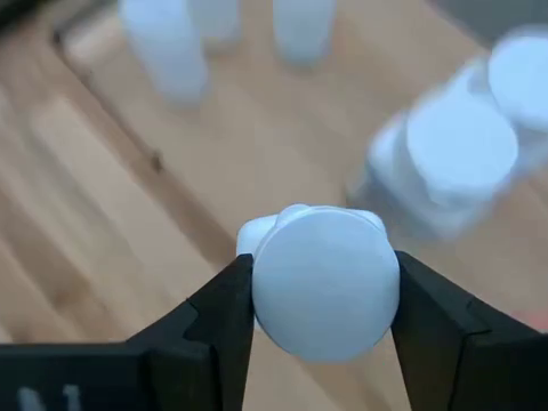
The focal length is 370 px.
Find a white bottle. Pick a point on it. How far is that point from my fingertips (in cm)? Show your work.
Where the fingertips would meet: pixel (315, 273), depth ≈ 10.9 cm
White bottle: pixel (162, 34), depth ≈ 17.2 cm
Forward = object depth - fingertip depth = 17.2 - 10.9 = 6.3 cm
Right of the fingertips ≈ -6.5 cm
Down from the fingertips ≈ -10.0 cm
Straight-line distance = √(forward² + right² + down²) = √(6.3² + (-6.5)² + (-10.0)²) = 13.5 cm
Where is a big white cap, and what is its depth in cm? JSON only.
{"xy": [542, 75], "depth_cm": 12.4}
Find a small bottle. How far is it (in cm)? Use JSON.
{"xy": [223, 23], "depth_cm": 21.4}
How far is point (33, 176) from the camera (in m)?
0.361
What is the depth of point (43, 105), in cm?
37.9
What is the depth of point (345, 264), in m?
0.090
